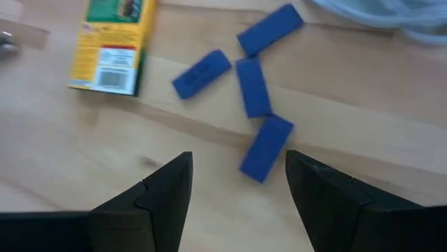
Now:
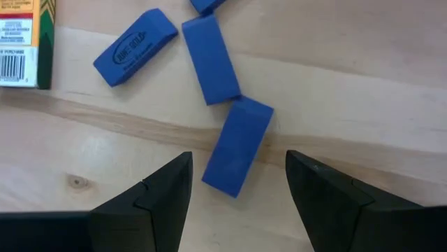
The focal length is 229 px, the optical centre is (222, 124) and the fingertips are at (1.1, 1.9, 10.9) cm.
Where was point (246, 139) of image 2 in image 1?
[272, 144]
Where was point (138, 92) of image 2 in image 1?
[200, 104]
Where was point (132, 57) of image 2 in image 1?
[199, 80]
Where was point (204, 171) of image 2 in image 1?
[242, 163]
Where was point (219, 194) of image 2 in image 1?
[250, 181]
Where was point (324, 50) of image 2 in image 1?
[333, 88]
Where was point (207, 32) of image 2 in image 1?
[251, 68]
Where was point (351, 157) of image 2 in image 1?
[349, 164]
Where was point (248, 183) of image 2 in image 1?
[273, 174]
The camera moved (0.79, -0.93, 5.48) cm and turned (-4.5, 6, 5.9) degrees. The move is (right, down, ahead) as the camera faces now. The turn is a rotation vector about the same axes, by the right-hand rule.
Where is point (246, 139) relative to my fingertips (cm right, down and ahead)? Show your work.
In image 1: (272, 144)
Lens distortion: small
Without the rotation = (272, 144) rotated by (4.5, -6, -5.9) degrees = (248, 122)
Shift in y = 122 − 139 = -17 px
Pixels from centre = 122 − 124 = -2 px
Depth = (focal length × move down − pixels from centre × move ahead) / shift = (229 × (-0.93) − (-2) × 5.48) / (-17) = (-212.97 − (-10.96)) / (-17) = -202.01 / (-17) = 11.9 cm
Right of the camera = (x − centre x) × depth / focal length = (246 − 222) × 11.9 / 229 = 1.2 cm
Down from the camera = (y − centre y) × depth / focal length = (139 − 124) × 11.9 / 229 = 0.8 cm
From the fingertips = (right, down, depth) − fingertips = (1.2, 0.8, 11.9) − (1.1, 1.9, 10.9) = (0.1, -1.1, 1.0) cm
Between the fingers? maybe
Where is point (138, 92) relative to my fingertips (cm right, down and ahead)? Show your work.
In image 1: (200, 104)
Lens distortion: small
Without the rotation = (200, 104) rotated by (4.5, -6, -5.9) degrees = (172, 89)
Shift in x = 172 − 138 = 34 px
Pixels from centre = 172 − 222 = -50 px
Depth = (focal length × move right − pixels from centre × move ahead) / shift = (229 × 0.79 − (-50) × 5.48) / 34 = (180.91 − (-274)) / 34 = 454.91 / 34 = 13.4 cm
Right of the camera = (x − centre x) × depth / focal length = (138 − 222) × 13.4 / 229 = -4.9 cm
Down from the camera = (y − centre y) × depth / focal length = (92 − 124) × 13.4 / 229 = -1.9 cm
From the fingertips = (right, down, depth) − fingertips = (-4.9, -1.9, 13.4) − (1.1, 1.9, 10.9) = (-6.0, -3.8, 2.5) cm
Between the fingers? no
